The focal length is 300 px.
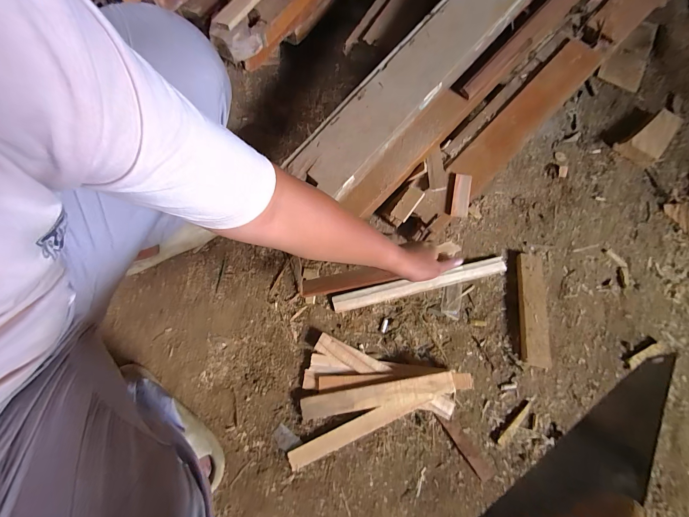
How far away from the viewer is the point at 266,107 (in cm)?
84.7

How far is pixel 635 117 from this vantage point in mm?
850

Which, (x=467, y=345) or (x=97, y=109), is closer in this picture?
(x=97, y=109)

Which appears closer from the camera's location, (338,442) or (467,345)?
(338,442)

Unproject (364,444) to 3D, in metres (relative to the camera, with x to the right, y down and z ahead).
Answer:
(0.038, 0.359, 0.575)

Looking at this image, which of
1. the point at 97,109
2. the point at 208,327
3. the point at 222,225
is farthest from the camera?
the point at 208,327

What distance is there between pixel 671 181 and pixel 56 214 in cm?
122.7

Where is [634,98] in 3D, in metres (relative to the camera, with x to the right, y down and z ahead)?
(0.858, -0.472, 0.880)

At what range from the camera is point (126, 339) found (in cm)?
62.6

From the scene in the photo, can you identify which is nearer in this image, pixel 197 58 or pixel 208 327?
pixel 197 58

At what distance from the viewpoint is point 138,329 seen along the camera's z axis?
24.87 inches

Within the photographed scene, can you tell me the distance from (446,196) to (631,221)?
499 mm

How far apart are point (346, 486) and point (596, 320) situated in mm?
635

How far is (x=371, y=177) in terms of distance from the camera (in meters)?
0.668

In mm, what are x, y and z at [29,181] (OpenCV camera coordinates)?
(-207, -51, 196)

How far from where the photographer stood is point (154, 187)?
240mm

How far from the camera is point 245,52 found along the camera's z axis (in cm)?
69.0

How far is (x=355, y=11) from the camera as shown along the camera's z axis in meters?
0.949

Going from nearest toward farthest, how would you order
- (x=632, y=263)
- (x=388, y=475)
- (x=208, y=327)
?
1. (x=388, y=475)
2. (x=208, y=327)
3. (x=632, y=263)

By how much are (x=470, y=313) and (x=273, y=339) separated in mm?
440

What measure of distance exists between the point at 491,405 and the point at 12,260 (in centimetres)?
71.4

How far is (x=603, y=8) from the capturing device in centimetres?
69.6

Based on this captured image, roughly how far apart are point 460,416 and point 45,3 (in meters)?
0.725
